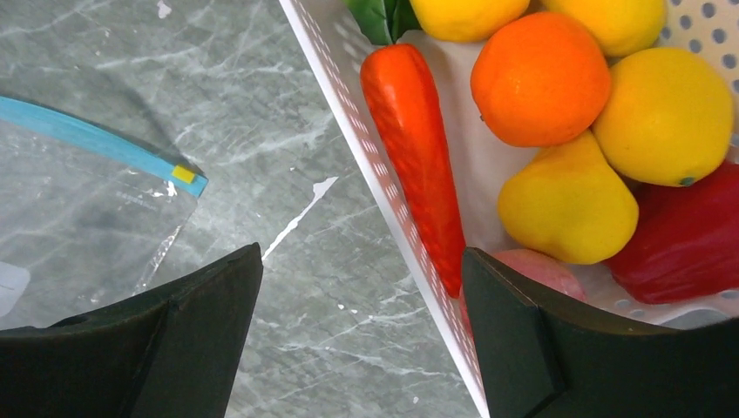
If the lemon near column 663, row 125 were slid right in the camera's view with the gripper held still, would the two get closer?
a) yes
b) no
b)
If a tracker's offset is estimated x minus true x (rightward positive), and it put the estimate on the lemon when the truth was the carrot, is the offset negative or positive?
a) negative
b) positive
b)
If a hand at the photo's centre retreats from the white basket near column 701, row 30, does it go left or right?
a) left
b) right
a)
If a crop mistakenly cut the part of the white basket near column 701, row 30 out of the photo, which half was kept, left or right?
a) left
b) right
a)
